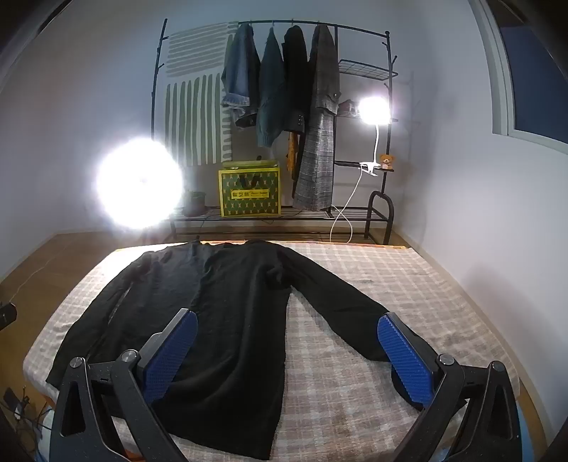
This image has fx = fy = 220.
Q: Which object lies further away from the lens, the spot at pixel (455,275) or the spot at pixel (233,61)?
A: Farther: the spot at pixel (455,275)
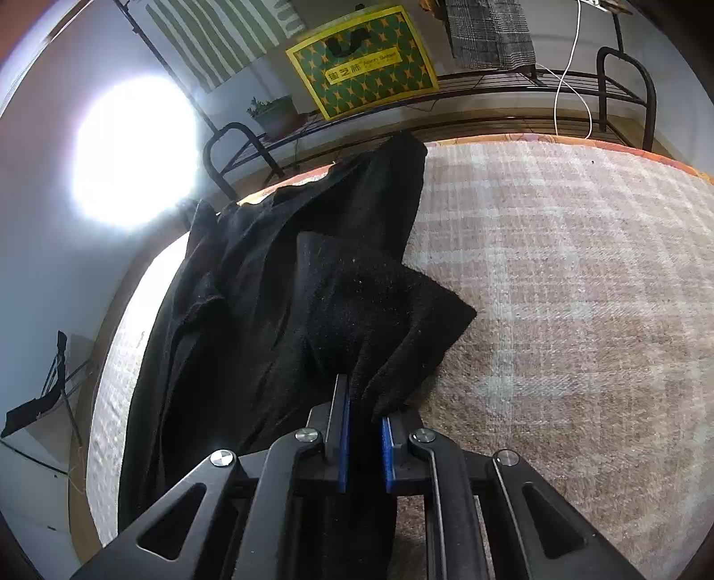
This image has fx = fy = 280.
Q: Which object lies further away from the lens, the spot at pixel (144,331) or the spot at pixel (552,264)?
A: Farther: the spot at pixel (144,331)
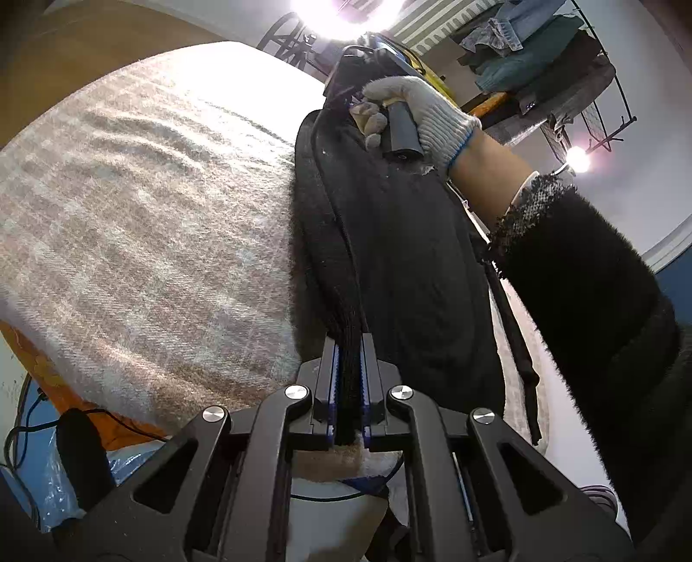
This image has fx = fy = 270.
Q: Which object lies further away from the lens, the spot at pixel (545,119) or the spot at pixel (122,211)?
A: Farther: the spot at pixel (545,119)
